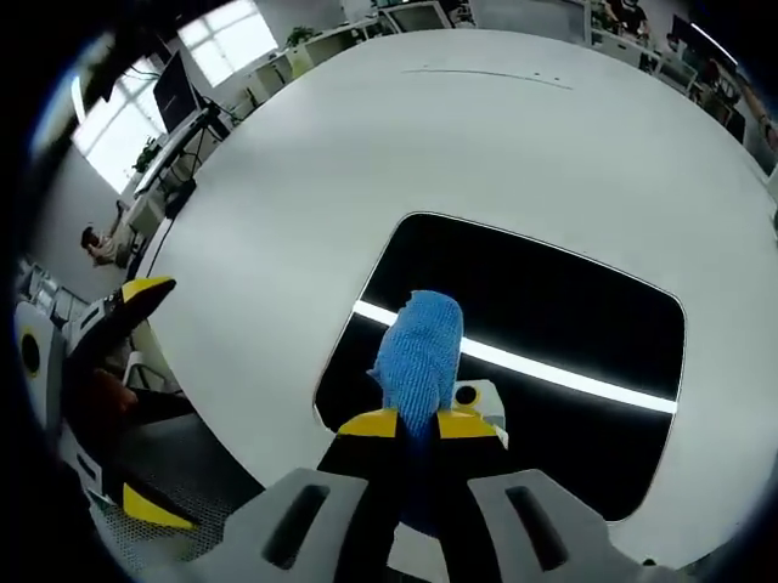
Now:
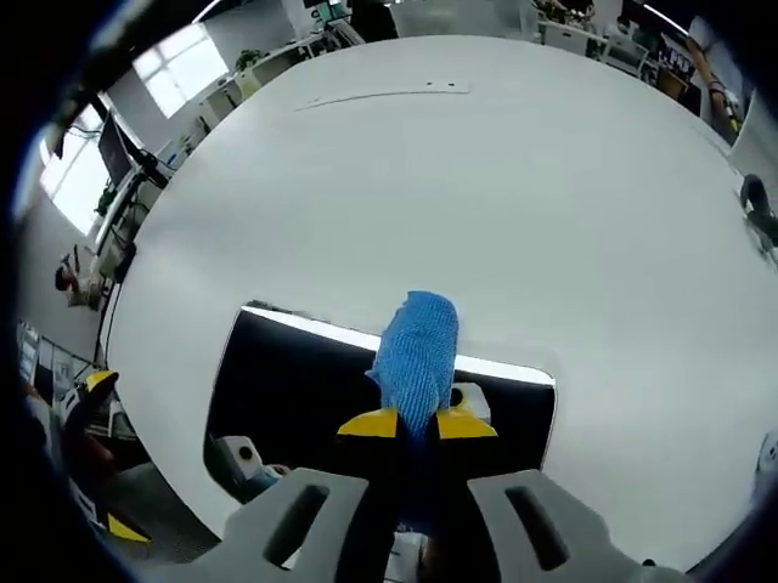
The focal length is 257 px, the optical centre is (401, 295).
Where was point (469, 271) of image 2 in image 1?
[616, 223]
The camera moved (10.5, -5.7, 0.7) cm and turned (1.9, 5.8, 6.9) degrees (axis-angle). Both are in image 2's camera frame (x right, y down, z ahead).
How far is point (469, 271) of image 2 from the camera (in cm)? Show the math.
In image 1: (616, 223)
Lens distortion: too large to triangulate
Depth: about 15.7 cm
